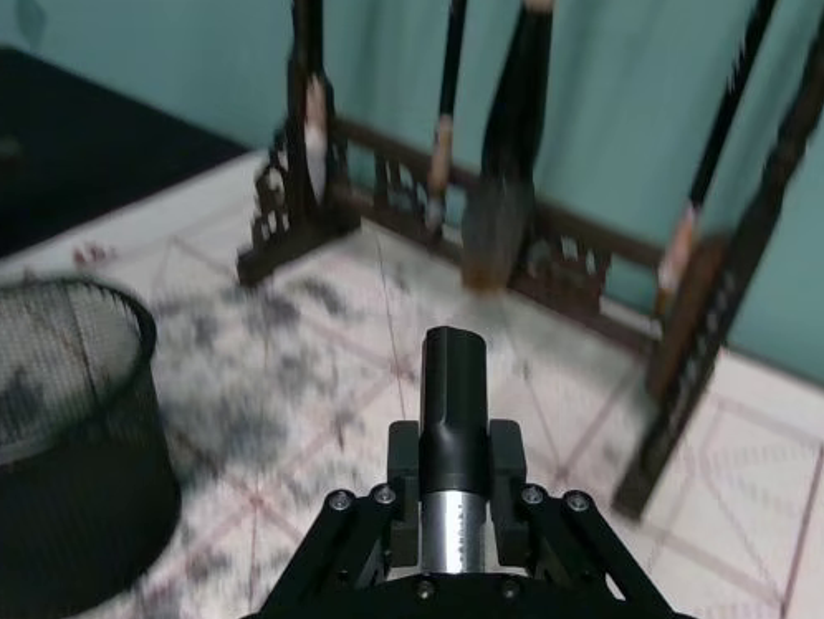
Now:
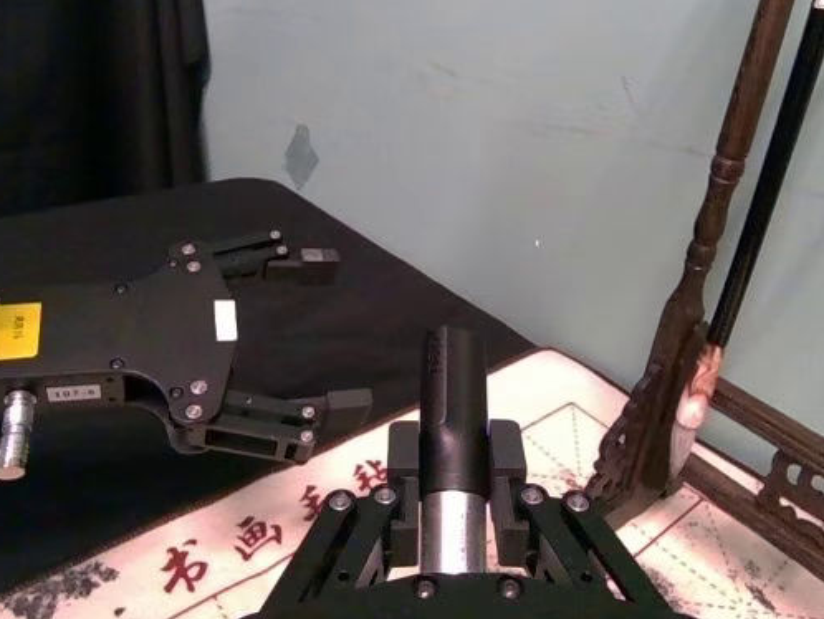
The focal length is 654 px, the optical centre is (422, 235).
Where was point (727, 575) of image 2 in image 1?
[381, 276]
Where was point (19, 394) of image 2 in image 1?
out of view
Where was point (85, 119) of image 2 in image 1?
out of view
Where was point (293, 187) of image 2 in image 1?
[28, 48]
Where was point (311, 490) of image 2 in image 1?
[29, 272]
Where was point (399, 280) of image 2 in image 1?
[135, 115]
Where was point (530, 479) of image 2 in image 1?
[232, 239]
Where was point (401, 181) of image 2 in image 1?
[124, 21]
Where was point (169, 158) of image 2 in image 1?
out of view
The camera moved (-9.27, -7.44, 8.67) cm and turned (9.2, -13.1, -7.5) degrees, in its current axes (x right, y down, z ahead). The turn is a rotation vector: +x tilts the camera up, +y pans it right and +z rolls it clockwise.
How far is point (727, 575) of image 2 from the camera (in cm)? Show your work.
Match in image 1: (381, 276)
Lens distortion: small
Without the rotation = (381, 276) rotated by (-9.2, 13.1, 7.5) degrees = (520, 389)
Disparity in x = 520 - 727 = -207 px
Pixels from centre = 520 - 422 = 98 px
Depth = (focal length * move right - pixels from centre * move ahead) / disparity = (654 * (-9.27) - 98 * 8.67) / (-207) = (-6062.58 - 849.66) / (-207) = -6912.24 / (-207) = 33.4 cm
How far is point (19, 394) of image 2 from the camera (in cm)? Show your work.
Match in image 1: out of view, so can't triangulate
Estimated depth ≈ 22.9 cm
